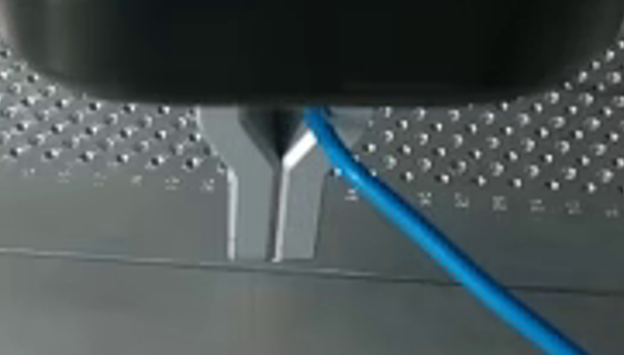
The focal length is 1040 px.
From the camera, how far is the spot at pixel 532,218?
Roughly 0.583 m.
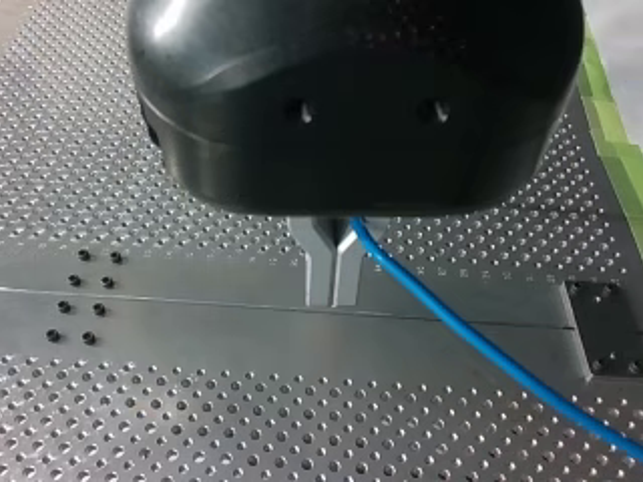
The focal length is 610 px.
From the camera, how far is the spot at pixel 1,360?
Roughly 0.485 m.
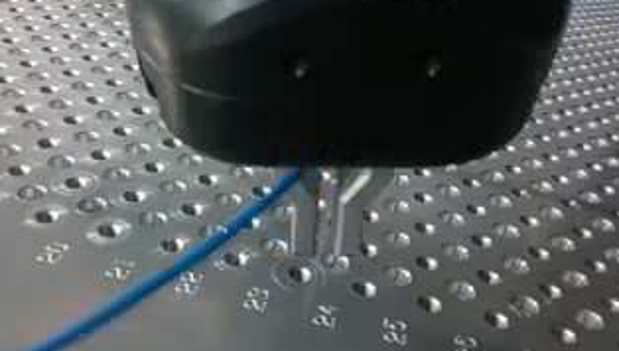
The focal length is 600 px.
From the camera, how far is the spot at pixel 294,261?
Roughly 0.185 m.
